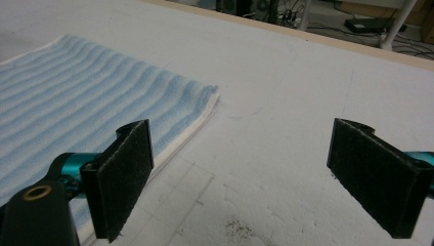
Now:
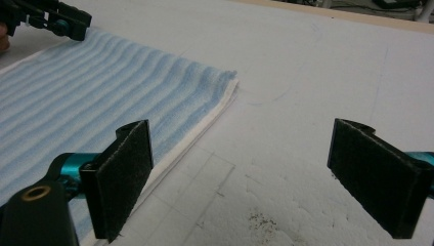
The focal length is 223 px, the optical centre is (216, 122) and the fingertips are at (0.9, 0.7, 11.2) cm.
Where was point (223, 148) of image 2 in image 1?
[203, 158]
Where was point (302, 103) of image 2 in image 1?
[278, 117]
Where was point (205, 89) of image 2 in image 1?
[187, 101]
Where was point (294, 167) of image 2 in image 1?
[269, 177]
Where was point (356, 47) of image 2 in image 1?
[327, 68]
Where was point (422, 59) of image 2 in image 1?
[382, 83]
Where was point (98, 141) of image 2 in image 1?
[79, 150]
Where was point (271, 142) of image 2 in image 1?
[249, 154]
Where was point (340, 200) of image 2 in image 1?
[309, 207]
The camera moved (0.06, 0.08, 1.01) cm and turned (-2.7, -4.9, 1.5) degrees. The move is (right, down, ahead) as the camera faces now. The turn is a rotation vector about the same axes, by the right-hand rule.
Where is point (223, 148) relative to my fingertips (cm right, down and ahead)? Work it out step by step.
In image 1: (203, 158)
Lens distortion: small
Corrected for the turn = (203, 158) rotated by (2.7, 4.9, -1.5) degrees = (223, 147)
Parallax in y = 147 - 148 = -1 px, too small to triangulate
Depth ~ 17.4 cm
Right of the camera = (x - centre x) * depth / focal length = (223 - 216) * 17.4 / 223 = 0.5 cm
Down from the camera = (y - centre y) * depth / focal length = (148 - 122) * 17.4 / 223 = 2.0 cm
From the fingertips = (right, down, depth) - fingertips = (0.5, 2.0, 17.4) - (0.9, 0.7, 11.2) = (-0.4, 1.3, 6.2) cm
Would closing now pinch that exact spot? no
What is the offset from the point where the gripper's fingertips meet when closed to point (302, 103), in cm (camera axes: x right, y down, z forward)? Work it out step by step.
In image 1: (278, 117)
Lens distortion: small
Corrected for the turn = (278, 117) rotated by (2.7, 4.9, -1.5) degrees = (299, 104)
Parallax in x = 299 - 302 = -3 px, too small to triangulate
Depth ~ 19.9 cm
Right of the camera = (x - centre x) * depth / focal length = (302 - 216) * 19.9 / 223 = 7.7 cm
Down from the camera = (y - centre y) * depth / focal length = (103 - 122) * 19.9 / 223 = -1.7 cm
From the fingertips = (right, down, depth) - fingertips = (7.7, -1.7, 19.9) - (0.9, 0.7, 11.2) = (6.8, -2.4, 8.7) cm
Would closing now pinch that exact spot? no
